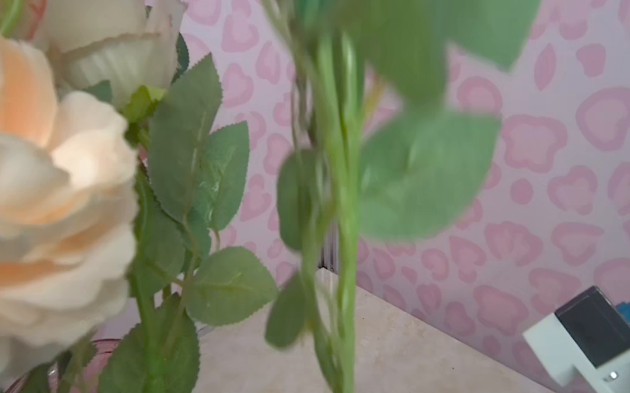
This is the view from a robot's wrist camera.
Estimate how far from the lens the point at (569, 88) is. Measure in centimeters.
Around 48.9 cm.
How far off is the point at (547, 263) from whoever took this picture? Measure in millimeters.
Around 556 mm.
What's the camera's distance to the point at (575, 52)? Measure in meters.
Around 0.477 m.
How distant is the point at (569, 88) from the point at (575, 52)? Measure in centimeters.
Around 4.0 cm.
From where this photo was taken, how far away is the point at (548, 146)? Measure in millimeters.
Around 522 mm.
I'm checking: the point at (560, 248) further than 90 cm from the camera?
No.
